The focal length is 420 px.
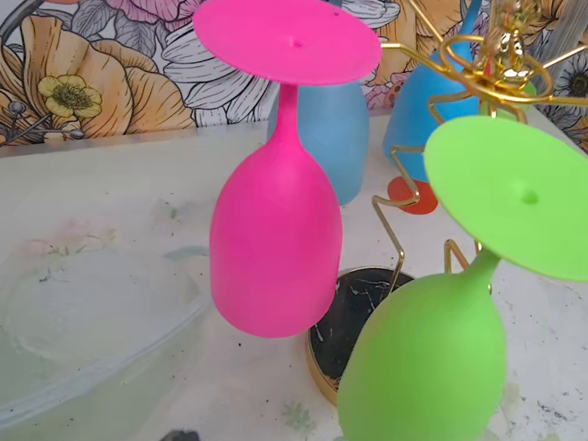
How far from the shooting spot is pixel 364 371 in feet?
0.655

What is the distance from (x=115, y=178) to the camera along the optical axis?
56.4cm

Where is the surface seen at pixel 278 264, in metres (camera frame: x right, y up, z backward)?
(-0.006, -0.022, -0.236)

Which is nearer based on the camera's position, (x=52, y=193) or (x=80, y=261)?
(x=80, y=261)

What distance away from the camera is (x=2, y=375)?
406 mm

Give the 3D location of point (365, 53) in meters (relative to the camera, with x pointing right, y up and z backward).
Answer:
(0.031, 0.067, -0.176)

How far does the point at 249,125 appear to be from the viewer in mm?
663

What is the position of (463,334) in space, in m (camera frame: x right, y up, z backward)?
(0.070, -0.044, -0.163)

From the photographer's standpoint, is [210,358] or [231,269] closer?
[231,269]

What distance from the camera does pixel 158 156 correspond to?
0.597 meters

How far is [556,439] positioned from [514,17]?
371mm

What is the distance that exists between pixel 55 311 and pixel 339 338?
257 millimetres

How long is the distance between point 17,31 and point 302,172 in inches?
18.02

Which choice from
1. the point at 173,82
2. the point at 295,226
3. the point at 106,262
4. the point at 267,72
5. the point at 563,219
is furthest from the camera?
the point at 173,82

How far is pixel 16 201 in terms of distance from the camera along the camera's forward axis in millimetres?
532

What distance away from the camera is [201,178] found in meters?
0.574

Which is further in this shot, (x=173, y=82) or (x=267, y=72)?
(x=173, y=82)

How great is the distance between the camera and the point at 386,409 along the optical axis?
0.190 m

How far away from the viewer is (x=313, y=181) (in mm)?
226

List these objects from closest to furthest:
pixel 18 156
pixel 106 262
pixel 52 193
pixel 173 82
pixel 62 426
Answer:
pixel 62 426
pixel 106 262
pixel 52 193
pixel 18 156
pixel 173 82

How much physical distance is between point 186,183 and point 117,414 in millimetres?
264

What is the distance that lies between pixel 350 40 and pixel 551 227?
0.115 metres
